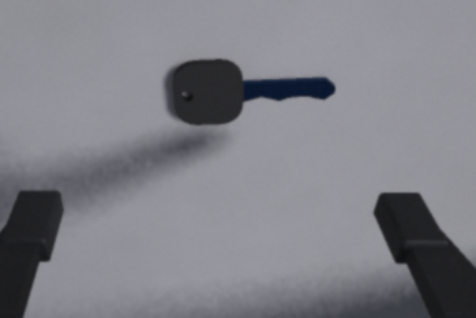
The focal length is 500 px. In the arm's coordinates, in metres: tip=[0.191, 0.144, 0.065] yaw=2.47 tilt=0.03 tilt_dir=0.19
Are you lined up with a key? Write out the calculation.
Key: at (229, 90)
Spot straight below the gripper: (214, 97)
Offset right in the picture ≈ 0.005 m
Offset up in the picture ≈ 0.003 m
Picture right, in the arm's axes = (cos(yaw), sin(yaw)) = (cos(2.47), sin(2.47)) = (-0.783, 0.622)
Picture up, in the arm's axes = (-sin(yaw), cos(yaw)) = (-0.622, -0.783)
Move = offset right × picture right + offset up × picture up = 0.005 × (-0.783, 0.622) + 0.003 × (-0.622, -0.783) = (-0.006, 0.001) m
New position = tip + move = (0.191, 0.144) + (-0.006, 0.001) = (0.185, 0.145) m
Distance to move = √((-0.006)² + 0.001²) = 0.006 m
Lined up (within 0.02 m)? 0.006 < 0.02, so yes
